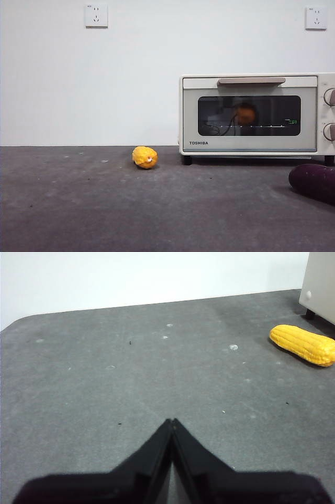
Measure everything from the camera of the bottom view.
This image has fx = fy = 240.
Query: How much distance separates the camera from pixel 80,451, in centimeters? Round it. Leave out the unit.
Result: 27
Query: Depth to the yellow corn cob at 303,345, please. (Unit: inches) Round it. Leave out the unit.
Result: 15
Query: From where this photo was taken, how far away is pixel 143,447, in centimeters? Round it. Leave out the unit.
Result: 10
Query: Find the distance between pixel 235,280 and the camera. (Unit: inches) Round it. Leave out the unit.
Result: 28
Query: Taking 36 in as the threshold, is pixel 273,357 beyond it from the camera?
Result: no
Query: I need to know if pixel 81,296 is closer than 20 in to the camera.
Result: no
